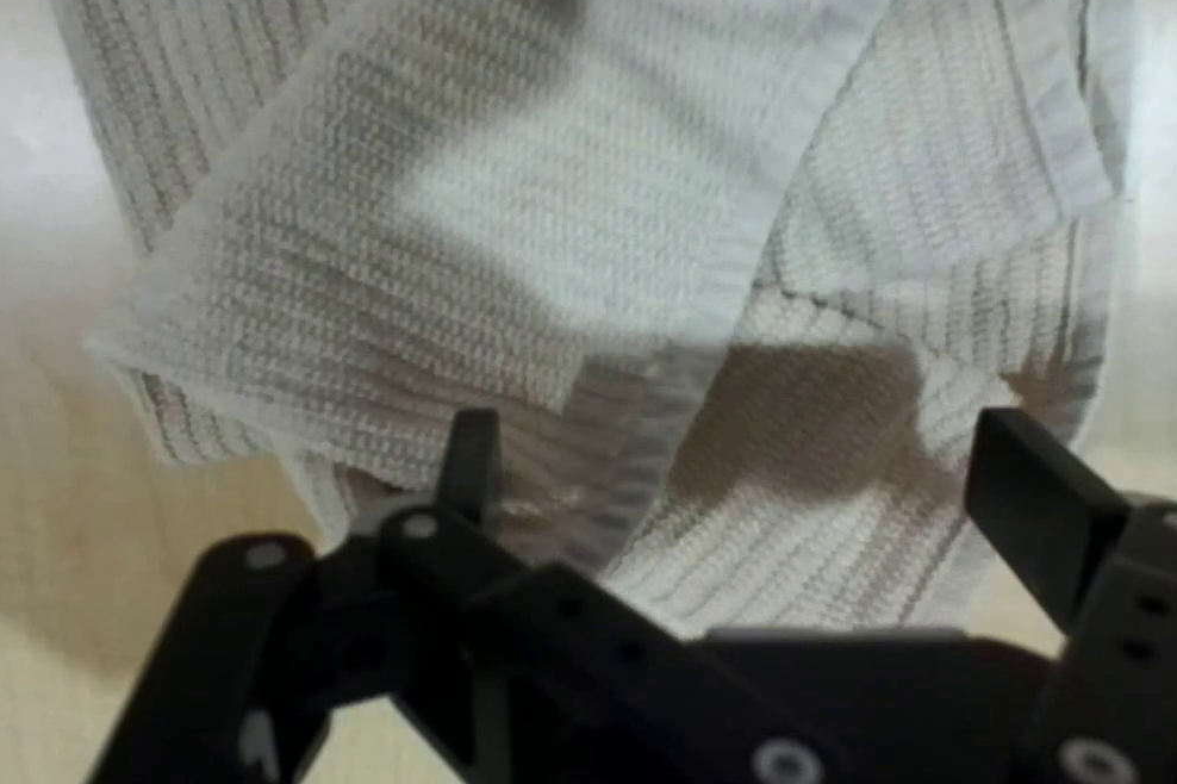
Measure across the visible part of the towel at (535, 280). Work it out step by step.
Physical size ≈ 21.6 cm
Edges: (134, 280), (1107, 280)
Size in pixels = 1107 - 134 = 973 px
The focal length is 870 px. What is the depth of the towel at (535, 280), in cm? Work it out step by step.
Distance from the camera = focal length * physical size / size in pixels = 870 * 21.6 / 973 = 19.3 cm
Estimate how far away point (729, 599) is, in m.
0.223
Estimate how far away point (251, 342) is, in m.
0.188
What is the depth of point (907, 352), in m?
0.202
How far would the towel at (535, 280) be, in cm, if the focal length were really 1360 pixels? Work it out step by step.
Distance from the camera = focal length * physical size / size in pixels = 1360 * 21.6 / 973 = 30.2 cm
